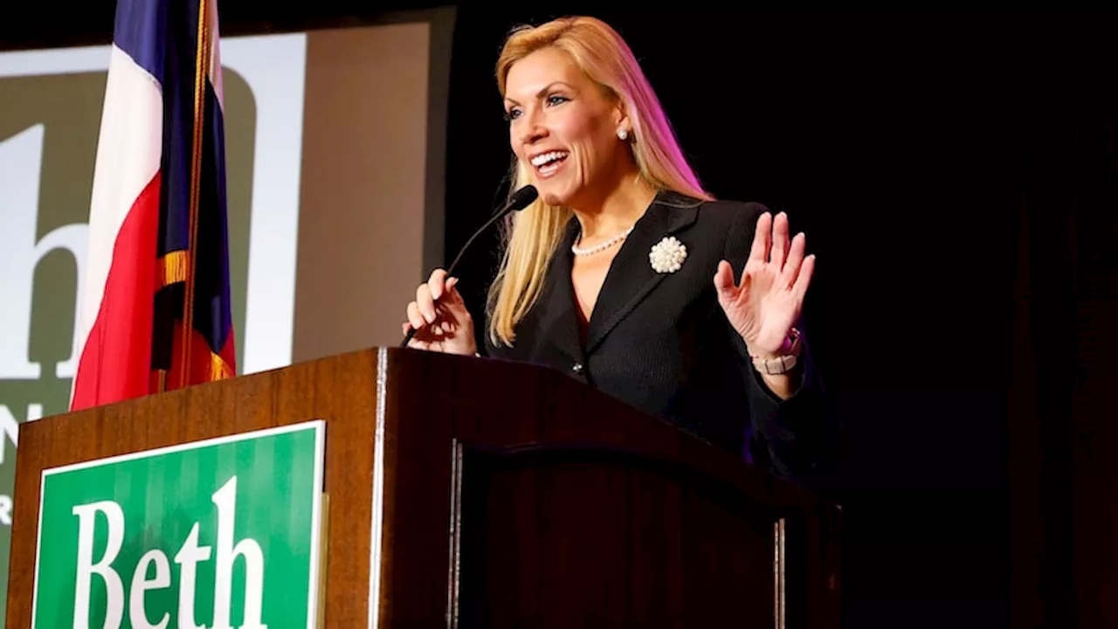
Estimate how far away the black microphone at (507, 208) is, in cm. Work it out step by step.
Edges: (536, 189), (400, 344)
Physical size across the line of sight ≈ 26.9 cm
Size in pixels = √((536 − 400)² + (344 − 189)²) = 206 px
Focal length ≈ 3470 px
Distance = focal length × physical size / size in pixels = 3470 × 26.9 / 206 = 453.1 cm
